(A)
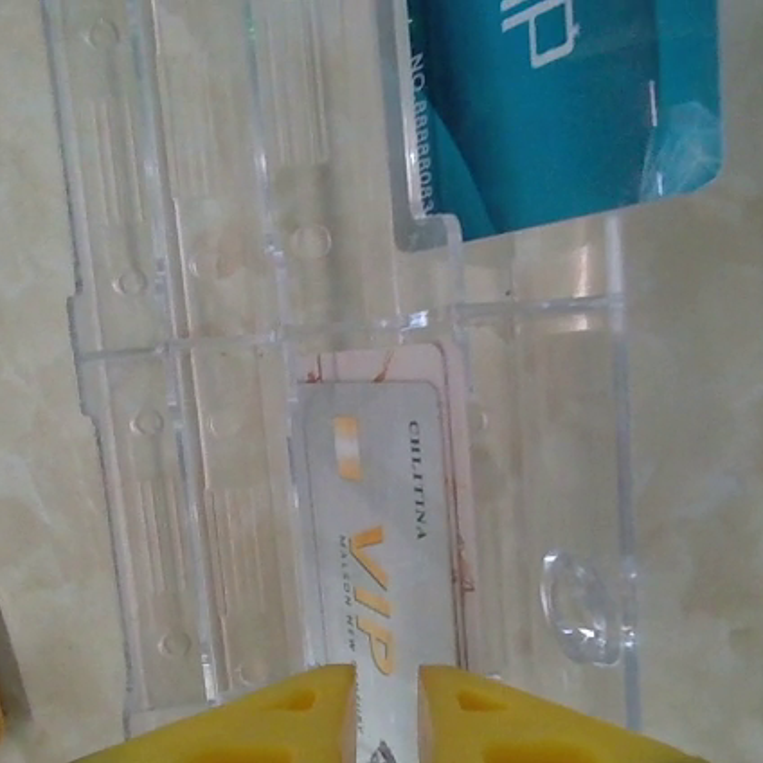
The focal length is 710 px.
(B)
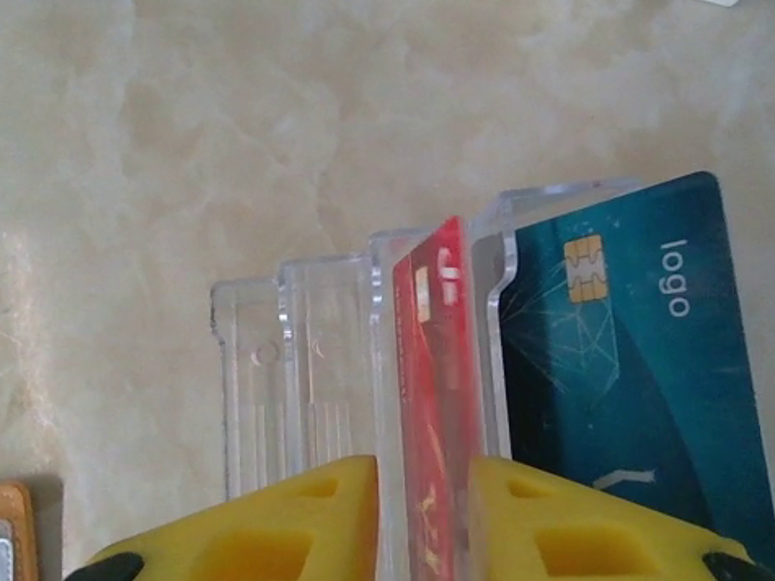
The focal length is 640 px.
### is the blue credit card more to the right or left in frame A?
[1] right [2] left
1

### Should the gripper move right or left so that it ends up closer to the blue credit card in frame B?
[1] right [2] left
1

